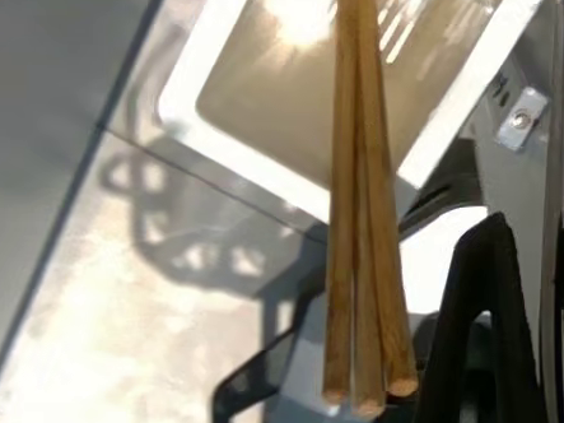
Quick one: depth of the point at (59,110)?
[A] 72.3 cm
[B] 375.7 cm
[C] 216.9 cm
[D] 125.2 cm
[A]
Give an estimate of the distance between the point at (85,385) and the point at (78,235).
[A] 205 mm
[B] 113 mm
[A]
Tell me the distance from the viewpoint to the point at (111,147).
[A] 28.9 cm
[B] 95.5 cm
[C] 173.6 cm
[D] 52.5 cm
[B]
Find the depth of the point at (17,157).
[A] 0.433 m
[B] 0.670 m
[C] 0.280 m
[B]
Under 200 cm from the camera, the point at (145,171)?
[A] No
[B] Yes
[B]
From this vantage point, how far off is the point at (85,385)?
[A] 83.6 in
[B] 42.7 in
[B]
